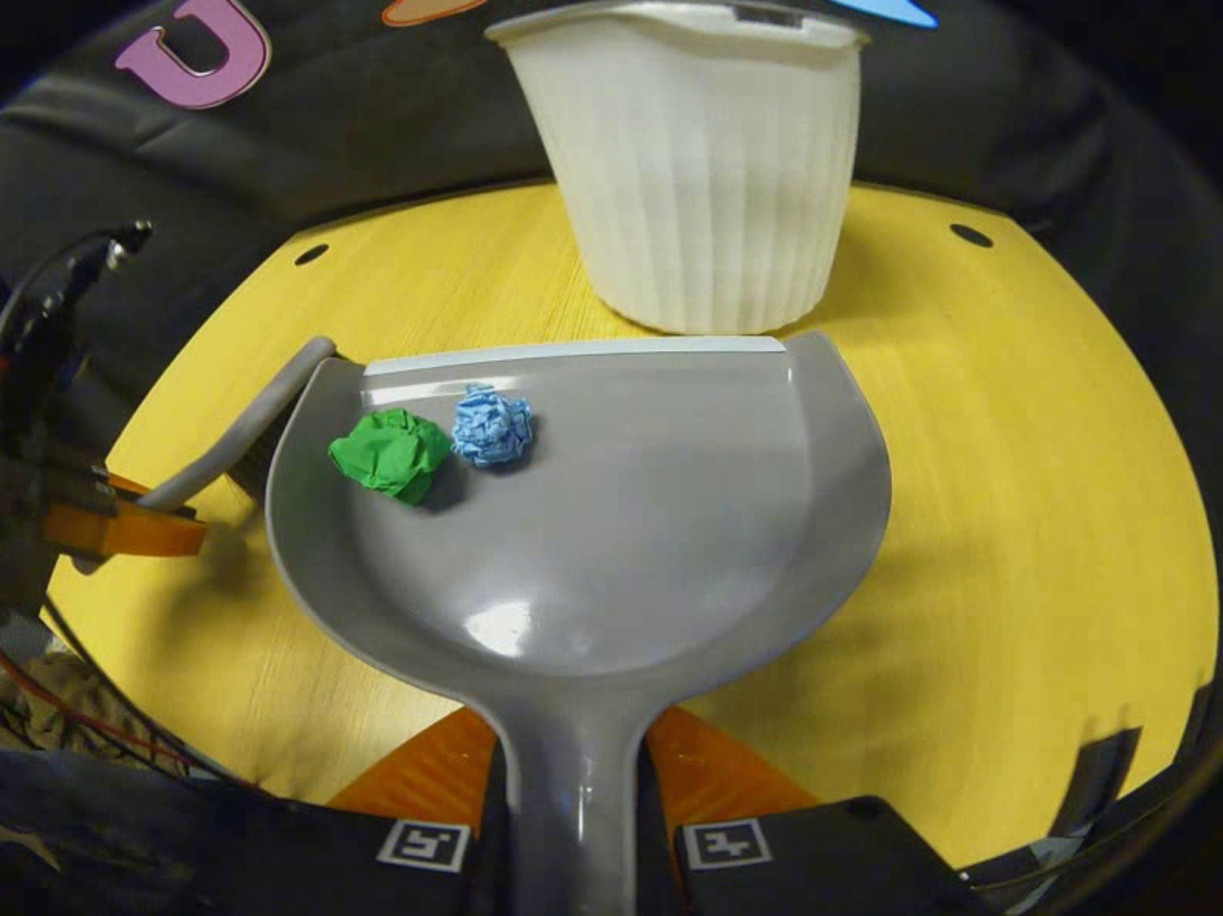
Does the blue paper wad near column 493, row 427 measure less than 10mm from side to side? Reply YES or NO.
NO

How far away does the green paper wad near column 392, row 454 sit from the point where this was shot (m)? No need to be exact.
0.17m

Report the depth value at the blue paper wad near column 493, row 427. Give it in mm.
171mm

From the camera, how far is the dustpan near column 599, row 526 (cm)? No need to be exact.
16cm

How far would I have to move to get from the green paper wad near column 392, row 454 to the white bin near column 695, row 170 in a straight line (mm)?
185mm

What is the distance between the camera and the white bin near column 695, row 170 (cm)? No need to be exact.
17cm

